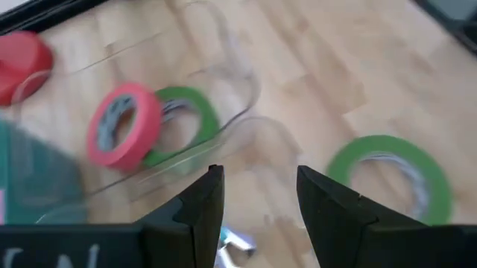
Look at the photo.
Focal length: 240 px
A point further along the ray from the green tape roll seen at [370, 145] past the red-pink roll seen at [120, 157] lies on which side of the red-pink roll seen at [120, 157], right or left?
left
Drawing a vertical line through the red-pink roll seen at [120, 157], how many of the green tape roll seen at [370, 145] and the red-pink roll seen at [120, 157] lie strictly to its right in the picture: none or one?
one
